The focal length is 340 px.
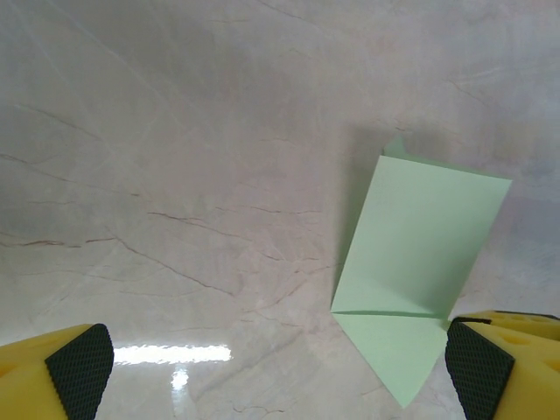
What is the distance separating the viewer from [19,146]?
0.107 metres

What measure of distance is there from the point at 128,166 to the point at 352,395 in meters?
0.204

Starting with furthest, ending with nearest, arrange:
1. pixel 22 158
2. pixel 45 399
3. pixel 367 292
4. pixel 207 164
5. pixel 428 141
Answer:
pixel 428 141, pixel 367 292, pixel 207 164, pixel 22 158, pixel 45 399

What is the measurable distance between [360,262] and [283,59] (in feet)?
0.391

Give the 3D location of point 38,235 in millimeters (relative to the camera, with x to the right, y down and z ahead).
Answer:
(-79, 8, 113)

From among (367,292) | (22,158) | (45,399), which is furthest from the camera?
(367,292)

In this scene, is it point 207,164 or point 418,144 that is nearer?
point 207,164

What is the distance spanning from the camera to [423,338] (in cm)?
23.5

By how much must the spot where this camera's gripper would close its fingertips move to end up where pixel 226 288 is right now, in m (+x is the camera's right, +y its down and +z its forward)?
(-0.023, 0.000, 0.066)

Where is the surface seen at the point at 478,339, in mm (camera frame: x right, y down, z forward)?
(47, 30, 79)

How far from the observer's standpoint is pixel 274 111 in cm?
15.9

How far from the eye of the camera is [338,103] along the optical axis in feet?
0.593

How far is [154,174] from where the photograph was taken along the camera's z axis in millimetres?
132

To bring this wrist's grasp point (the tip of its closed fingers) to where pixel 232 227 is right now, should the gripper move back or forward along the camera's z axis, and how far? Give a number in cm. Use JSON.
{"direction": "forward", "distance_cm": 6.3}

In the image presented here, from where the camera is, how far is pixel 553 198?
1.294ft

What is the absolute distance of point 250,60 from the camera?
14.8cm

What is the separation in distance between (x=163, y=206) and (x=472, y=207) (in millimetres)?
177

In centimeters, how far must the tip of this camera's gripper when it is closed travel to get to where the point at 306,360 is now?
11.8

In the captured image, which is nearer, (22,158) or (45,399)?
(45,399)

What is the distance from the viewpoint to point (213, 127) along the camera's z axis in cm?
14.3

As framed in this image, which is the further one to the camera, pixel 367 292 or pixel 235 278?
pixel 367 292

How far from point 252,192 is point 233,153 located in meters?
0.021

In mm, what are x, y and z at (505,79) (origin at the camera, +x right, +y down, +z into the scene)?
(191, -110, 282)

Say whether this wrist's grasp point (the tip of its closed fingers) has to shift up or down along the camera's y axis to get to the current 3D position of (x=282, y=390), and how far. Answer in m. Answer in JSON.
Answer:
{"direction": "down", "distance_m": 0.065}

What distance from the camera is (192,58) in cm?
13.4

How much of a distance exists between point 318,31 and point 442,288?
174 millimetres

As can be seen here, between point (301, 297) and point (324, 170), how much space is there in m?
0.070
